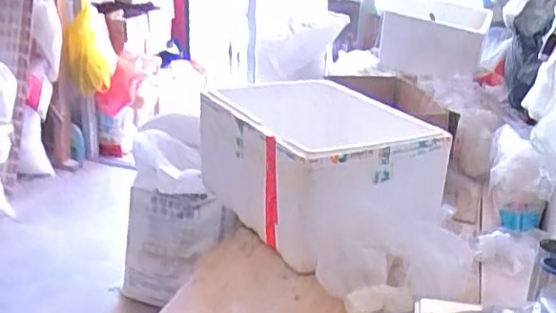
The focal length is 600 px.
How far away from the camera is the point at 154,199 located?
8.019 ft

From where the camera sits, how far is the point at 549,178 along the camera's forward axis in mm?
1437

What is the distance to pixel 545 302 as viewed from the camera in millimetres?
1144

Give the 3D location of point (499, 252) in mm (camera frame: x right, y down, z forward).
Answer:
(566, 247, 1464)

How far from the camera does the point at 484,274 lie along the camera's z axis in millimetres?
1394

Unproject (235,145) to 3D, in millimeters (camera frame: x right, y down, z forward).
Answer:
(-108, -28, 1587)

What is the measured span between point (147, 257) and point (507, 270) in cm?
151.5

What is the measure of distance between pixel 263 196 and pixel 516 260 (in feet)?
2.16

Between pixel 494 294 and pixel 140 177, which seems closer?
pixel 494 294

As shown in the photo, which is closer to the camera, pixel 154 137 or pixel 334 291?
pixel 334 291

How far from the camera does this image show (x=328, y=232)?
1.40 m

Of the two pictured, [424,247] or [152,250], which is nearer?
[424,247]

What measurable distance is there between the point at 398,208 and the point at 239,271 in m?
0.41

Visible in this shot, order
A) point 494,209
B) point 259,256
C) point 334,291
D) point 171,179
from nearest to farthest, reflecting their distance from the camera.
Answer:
point 334,291 → point 259,256 → point 494,209 → point 171,179

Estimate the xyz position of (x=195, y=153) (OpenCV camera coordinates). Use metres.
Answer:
(-0.303, -0.012, 2.303)

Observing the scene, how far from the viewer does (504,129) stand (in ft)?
5.89

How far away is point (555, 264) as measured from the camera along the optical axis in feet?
3.94

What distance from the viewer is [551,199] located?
1.48 metres

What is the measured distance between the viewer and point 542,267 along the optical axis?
1212 millimetres

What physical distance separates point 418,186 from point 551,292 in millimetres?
376

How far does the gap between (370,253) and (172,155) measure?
1164mm

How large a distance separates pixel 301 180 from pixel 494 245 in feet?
1.75

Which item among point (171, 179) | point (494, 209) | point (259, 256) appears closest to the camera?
point (259, 256)
